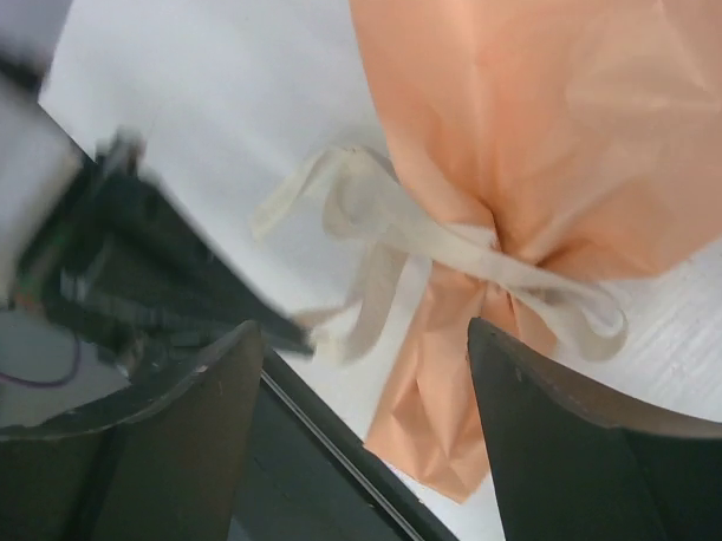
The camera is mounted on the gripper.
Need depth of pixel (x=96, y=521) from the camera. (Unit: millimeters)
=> 62 millimeters.
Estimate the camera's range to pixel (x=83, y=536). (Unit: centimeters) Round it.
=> 6 centimeters.
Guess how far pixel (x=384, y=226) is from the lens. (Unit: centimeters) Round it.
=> 37 centimeters.
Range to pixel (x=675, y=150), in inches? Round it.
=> 8 inches.
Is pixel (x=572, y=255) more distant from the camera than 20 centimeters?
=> Yes.
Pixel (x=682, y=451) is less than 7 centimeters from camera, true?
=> Yes.
